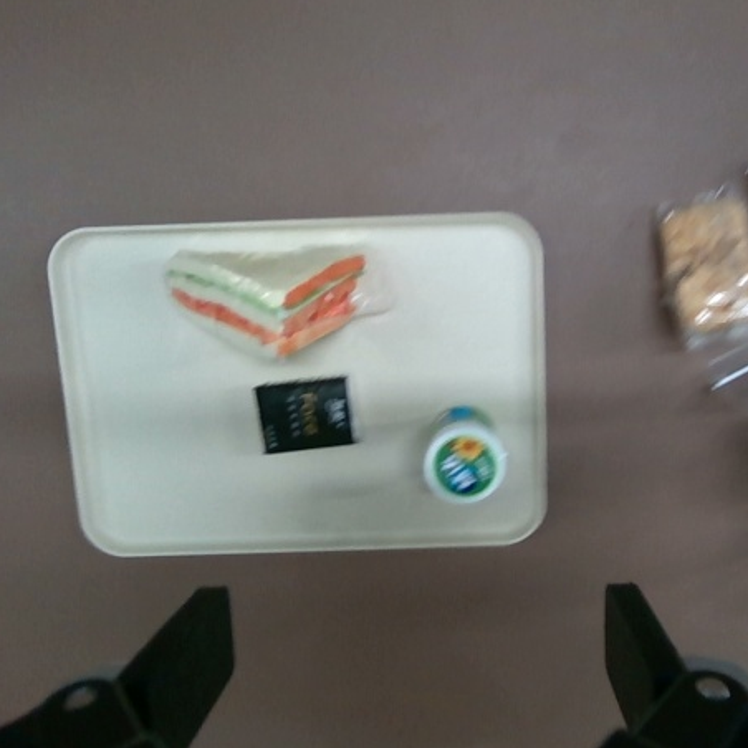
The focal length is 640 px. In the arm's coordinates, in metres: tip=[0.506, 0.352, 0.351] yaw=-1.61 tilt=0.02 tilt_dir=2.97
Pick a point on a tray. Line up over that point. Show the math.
Tray: pixel (126, 303)
Where the gripper would land: (455, 371)
Gap right in the picture ≈ -0.256 m
Gap up in the picture ≈ 0.058 m
Picture right, in the arm's axes = (cos(yaw), sin(yaw)) = (cos(-1.61), sin(-1.61)) = (-0.039, -0.999)
Picture up, in the arm's axes = (-sin(yaw), cos(yaw)) = (0.999, -0.039)
Move = gap right × picture right + gap up × picture up = -0.256 × (-0.039, -0.999) + 0.058 × (0.999, -0.039) = (0.068, 0.253) m
New position = tip + move = (0.506, 0.352) + (0.068, 0.253) = (0.574, 0.605) m
Length of the move = √(0.068² + 0.253²) = 0.262 m
Already lined up (within 0.02 m)? 0.262 ≥ 0.02, so no
